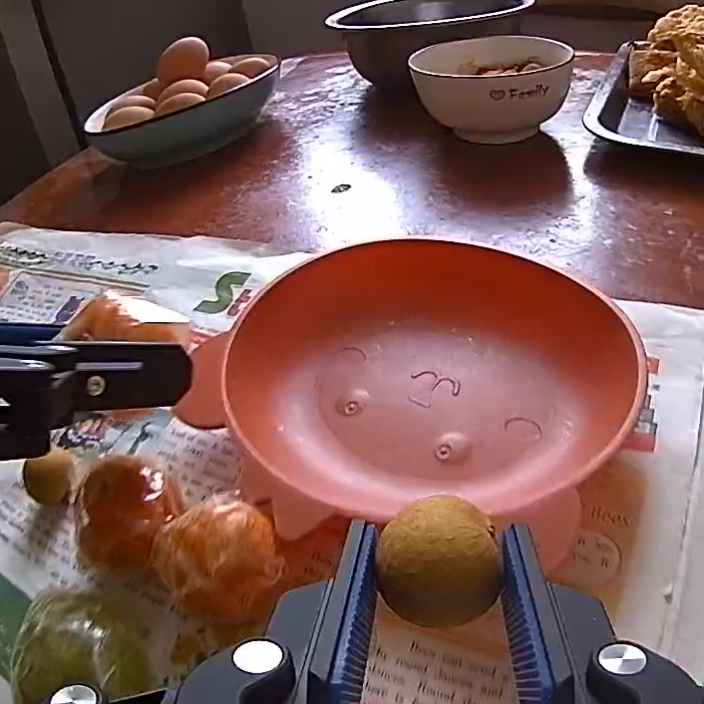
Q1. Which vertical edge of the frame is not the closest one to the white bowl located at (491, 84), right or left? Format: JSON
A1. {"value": "left"}

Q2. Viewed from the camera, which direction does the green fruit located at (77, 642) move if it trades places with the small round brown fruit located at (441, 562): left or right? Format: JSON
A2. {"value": "right"}

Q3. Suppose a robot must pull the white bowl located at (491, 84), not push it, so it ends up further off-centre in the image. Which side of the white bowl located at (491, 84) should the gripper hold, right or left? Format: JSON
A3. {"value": "right"}

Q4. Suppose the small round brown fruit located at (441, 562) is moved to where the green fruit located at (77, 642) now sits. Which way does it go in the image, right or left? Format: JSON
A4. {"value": "left"}

